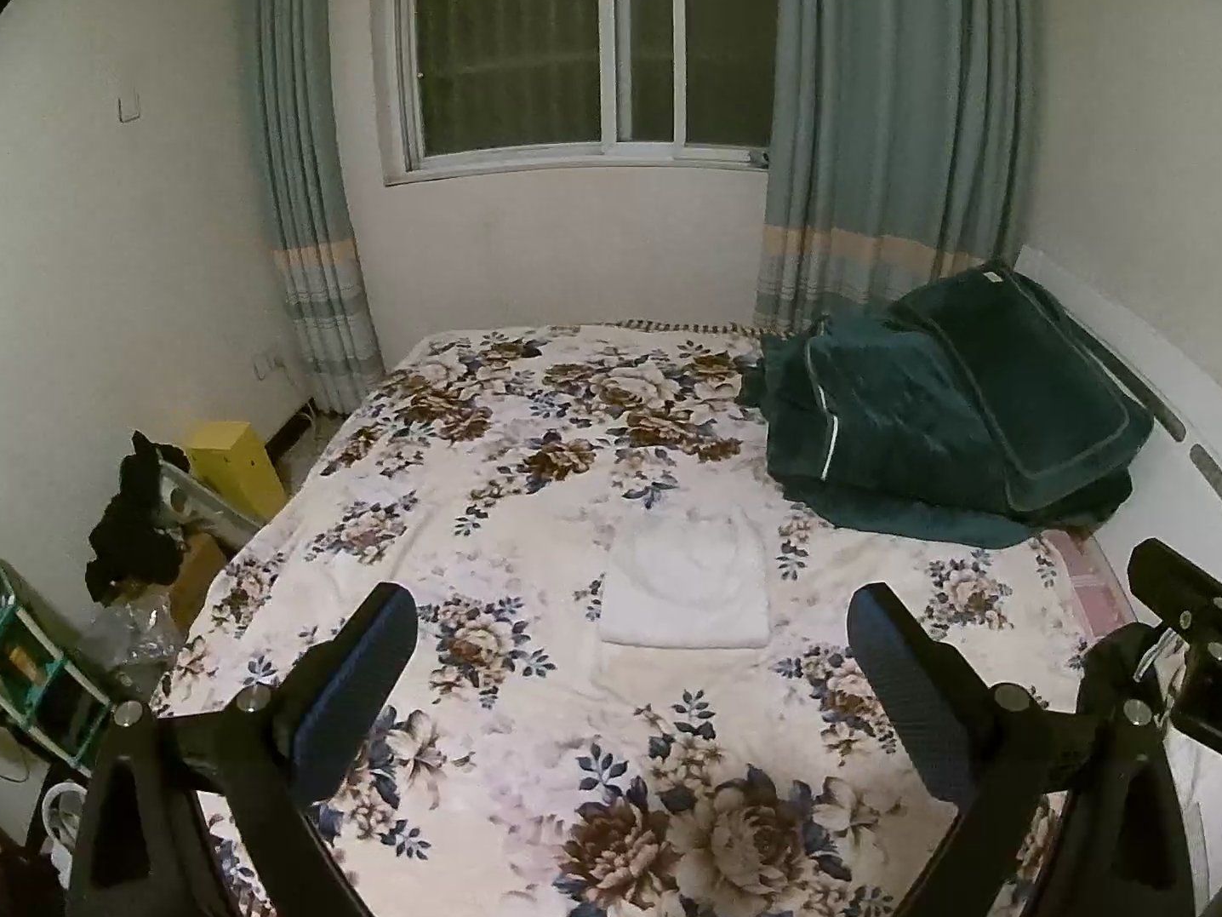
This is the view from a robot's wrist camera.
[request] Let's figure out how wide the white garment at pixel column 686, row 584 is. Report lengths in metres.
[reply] Somewhere near 0.26 m.
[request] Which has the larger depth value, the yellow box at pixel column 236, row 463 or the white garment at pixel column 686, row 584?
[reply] Looks like the yellow box.
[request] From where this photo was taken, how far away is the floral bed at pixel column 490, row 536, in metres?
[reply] Roughly 0.87 m from the viewpoint.
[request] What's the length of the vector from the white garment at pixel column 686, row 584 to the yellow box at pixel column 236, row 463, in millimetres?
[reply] That's roughly 1533 mm.
